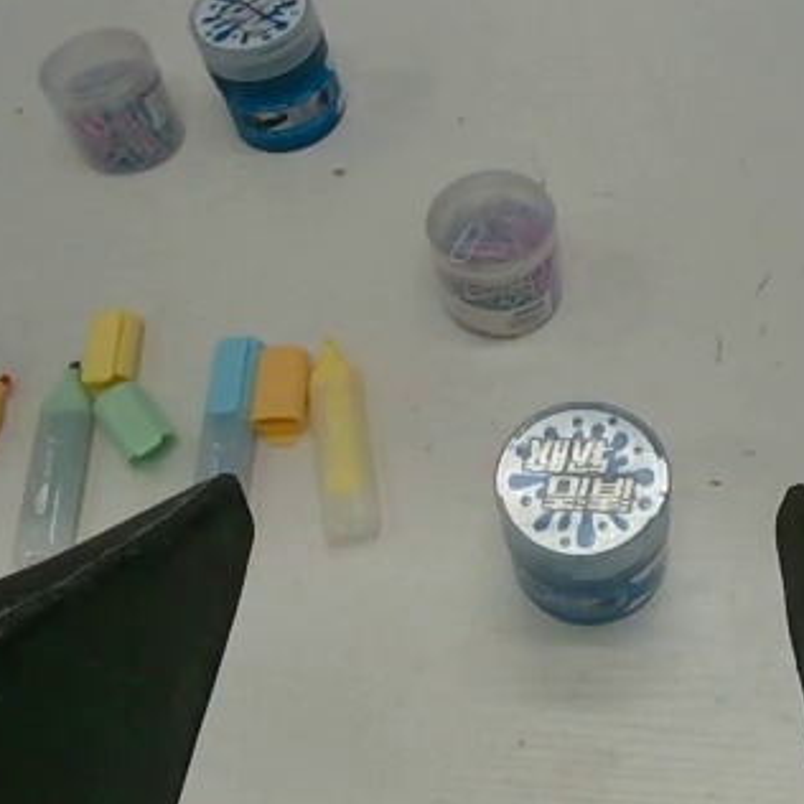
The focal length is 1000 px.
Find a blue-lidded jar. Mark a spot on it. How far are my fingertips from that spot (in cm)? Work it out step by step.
Where the fingertips would meet: pixel (510, 507), depth ≈ 14.9 cm
Blue-lidded jar: pixel (255, 24), depth ≈ 49.9 cm
Forward = object depth - fingertip depth = 49.9 - 14.9 = 35.0 cm
Right of the fingertips ≈ -14.3 cm
Down from the fingertips ≈ -20.4 cm
Distance = sqrt(forward^2 + right^2 + down^2) = sqrt(35.0^2 + (-14.3)^2 + (-20.4)^2) = 43.0 cm
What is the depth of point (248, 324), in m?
0.49
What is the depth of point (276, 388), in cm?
45.0
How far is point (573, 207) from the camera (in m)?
0.52
